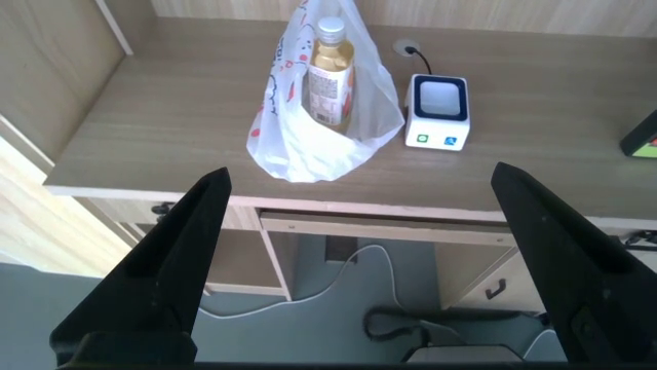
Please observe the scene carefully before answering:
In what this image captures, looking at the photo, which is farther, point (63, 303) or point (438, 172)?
point (63, 303)

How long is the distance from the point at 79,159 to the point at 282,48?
0.375m

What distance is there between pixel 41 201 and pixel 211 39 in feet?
1.561

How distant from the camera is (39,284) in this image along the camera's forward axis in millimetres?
1198

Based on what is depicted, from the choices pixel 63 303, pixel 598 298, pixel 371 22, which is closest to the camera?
pixel 598 298

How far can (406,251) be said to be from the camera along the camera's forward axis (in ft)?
4.024

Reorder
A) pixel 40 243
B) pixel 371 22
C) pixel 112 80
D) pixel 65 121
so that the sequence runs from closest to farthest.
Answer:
1. pixel 65 121
2. pixel 112 80
3. pixel 371 22
4. pixel 40 243

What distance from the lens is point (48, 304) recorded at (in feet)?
3.794

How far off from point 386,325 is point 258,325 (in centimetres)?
40.8

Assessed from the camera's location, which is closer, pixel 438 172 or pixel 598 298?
pixel 598 298

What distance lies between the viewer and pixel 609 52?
0.723 metres

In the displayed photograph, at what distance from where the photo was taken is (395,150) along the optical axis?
570 mm

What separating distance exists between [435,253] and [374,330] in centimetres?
34.4

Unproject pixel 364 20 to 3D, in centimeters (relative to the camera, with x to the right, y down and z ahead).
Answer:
(9.1, -38.7, 76.1)

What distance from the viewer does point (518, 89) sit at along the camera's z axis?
0.657m

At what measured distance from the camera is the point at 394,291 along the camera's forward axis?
3.765 ft

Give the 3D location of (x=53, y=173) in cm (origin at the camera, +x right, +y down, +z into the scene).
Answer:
(-43.0, -3.2, 54.5)

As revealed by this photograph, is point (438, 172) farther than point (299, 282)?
No

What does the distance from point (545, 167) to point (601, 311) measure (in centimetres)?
56.7

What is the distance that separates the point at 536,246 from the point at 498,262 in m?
0.715

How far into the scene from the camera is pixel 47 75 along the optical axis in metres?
0.552

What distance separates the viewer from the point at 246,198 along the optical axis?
52.1 centimetres

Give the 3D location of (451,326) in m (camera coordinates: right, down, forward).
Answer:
(0.404, 0.424, 1.087)
